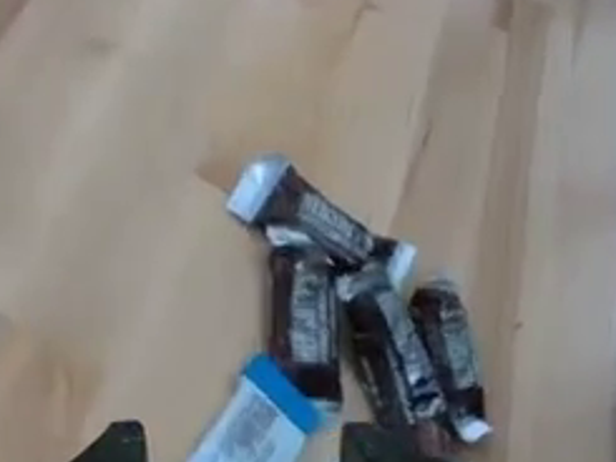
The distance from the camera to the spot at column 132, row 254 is 11 inches.
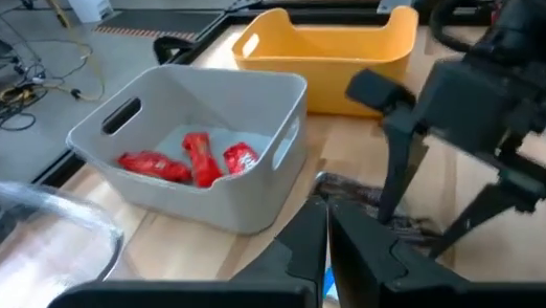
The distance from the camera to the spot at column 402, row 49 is 16 inches.
